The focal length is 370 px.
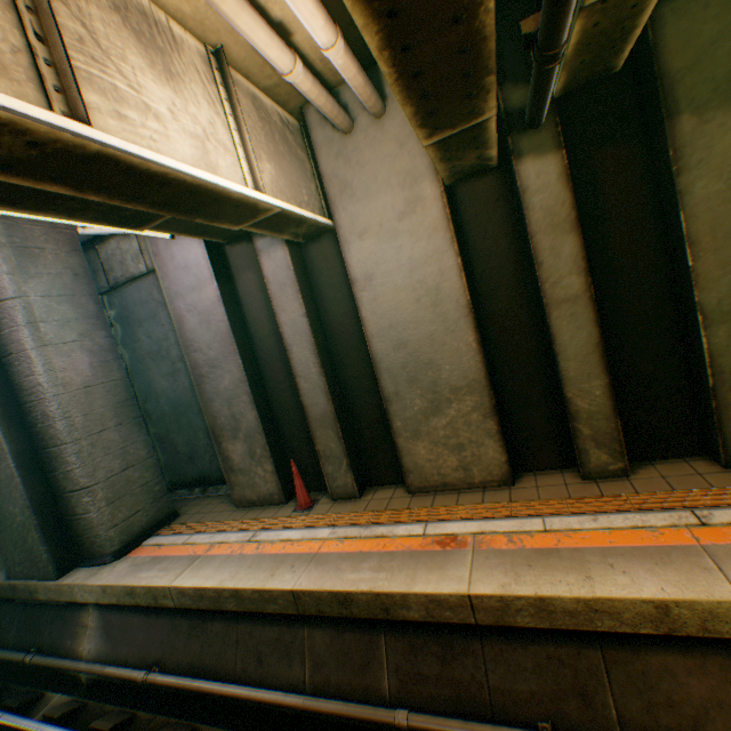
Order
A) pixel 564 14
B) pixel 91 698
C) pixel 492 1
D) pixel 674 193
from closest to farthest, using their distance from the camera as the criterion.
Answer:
pixel 492 1 → pixel 564 14 → pixel 674 193 → pixel 91 698

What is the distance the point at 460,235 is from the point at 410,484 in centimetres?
368

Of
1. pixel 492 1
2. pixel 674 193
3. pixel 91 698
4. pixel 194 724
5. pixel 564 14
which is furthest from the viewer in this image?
pixel 91 698

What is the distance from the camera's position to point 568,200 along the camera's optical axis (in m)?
4.16

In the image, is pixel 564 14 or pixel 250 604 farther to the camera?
pixel 250 604

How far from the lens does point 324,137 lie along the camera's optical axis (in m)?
4.96

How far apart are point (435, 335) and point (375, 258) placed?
4.42 feet

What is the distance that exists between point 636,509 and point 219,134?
5.73m

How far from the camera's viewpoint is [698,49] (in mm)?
3564

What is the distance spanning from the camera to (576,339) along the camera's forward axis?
4.41 metres

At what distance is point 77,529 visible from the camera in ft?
20.3

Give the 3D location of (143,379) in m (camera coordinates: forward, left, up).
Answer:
(8.23, 5.00, -0.32)

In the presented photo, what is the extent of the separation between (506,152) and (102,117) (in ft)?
14.0

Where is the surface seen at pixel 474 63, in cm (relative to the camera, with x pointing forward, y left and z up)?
(239, -71, 198)

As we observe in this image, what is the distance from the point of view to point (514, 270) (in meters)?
4.82

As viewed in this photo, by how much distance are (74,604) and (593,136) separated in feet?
32.9

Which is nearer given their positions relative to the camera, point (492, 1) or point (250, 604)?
point (492, 1)

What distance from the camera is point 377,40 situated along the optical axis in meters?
1.97

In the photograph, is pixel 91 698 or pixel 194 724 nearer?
pixel 194 724

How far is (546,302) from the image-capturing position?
14.6 feet

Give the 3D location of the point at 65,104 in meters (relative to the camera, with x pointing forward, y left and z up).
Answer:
(2.18, 1.79, 1.56)

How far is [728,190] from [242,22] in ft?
15.6

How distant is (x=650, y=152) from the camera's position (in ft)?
13.5
